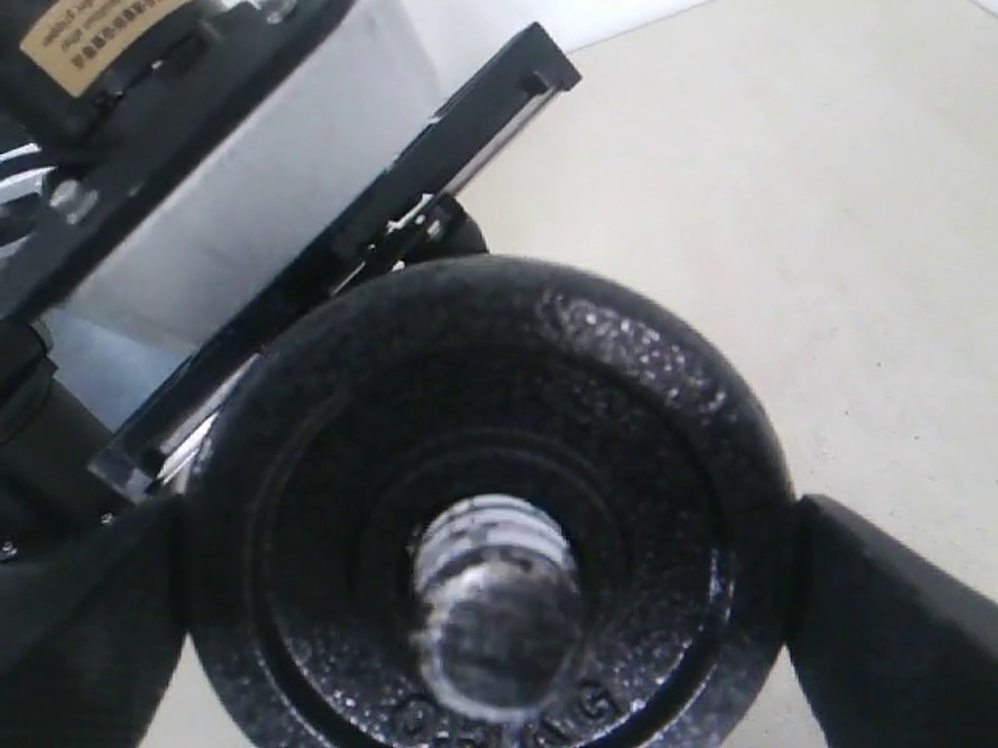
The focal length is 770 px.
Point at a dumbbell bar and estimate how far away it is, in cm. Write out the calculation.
Position in the image: (496, 600)
Edges: (416, 607), (586, 611)
Span in pixels = √((586 − 416)² + (611 − 607)²) = 170 px
Real span ≈ 1.8 cm
Distance from the camera = focal length × real span ÷ span in pixels = 770 × 1.8 ÷ 170 = 8.2 cm
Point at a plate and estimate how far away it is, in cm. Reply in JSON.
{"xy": [622, 390], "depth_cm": 9.3}
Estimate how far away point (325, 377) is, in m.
0.091
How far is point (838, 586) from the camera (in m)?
0.093
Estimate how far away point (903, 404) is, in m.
0.415
